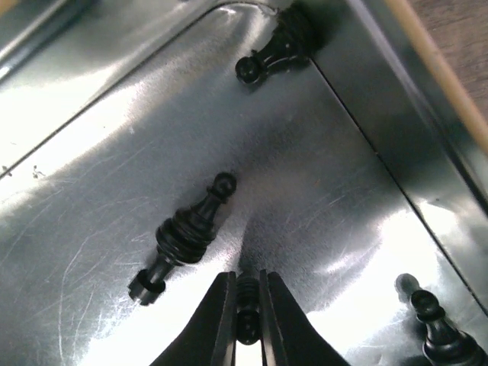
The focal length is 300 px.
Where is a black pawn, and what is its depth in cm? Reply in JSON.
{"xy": [447, 346], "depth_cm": 9.3}
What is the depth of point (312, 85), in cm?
9.8
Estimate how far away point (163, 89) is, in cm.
10.1
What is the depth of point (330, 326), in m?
0.11
